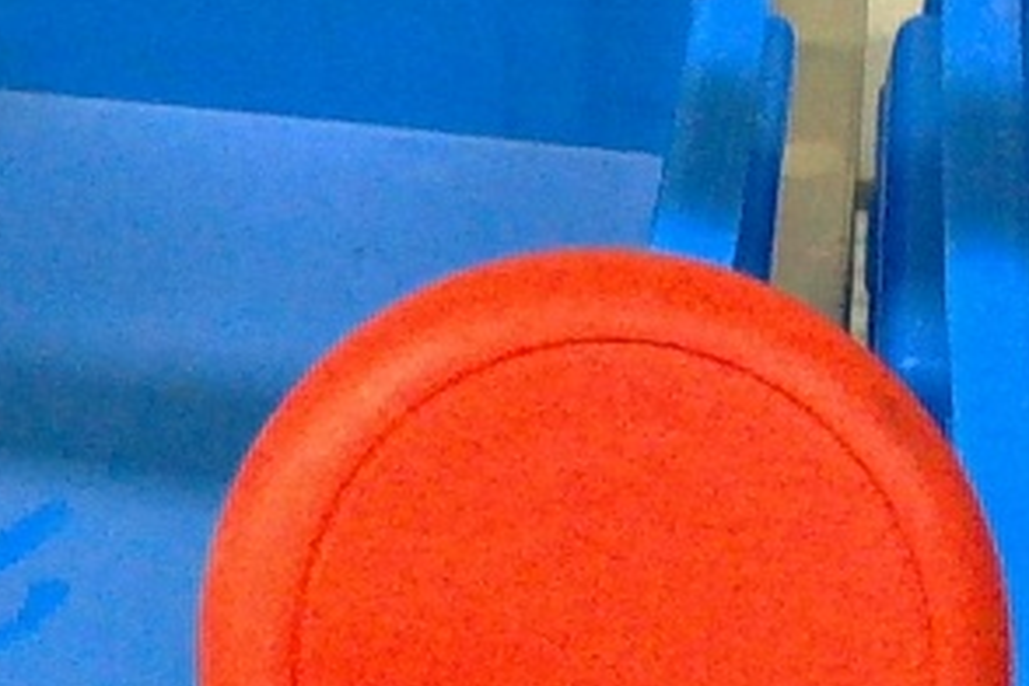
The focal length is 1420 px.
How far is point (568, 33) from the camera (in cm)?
44.6
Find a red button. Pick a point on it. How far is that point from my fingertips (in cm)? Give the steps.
Where the fingertips would meet: at (545, 673), depth ≈ 10.0 cm
Red button: at (607, 666), depth ≈ 5.9 cm
Ahead = object depth − fingertip depth = 5.9 − 10.0 = -4.1 cm
Right of the fingertips ≈ -0.1 cm
Down from the fingertips ≈ -0.9 cm
Straight-line distance = √(ahead² + right² + down²) = √((-4.1)² + (-0.1)² + (-0.9)²) = 4.2 cm
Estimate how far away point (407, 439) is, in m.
0.061
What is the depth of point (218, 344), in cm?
45.3
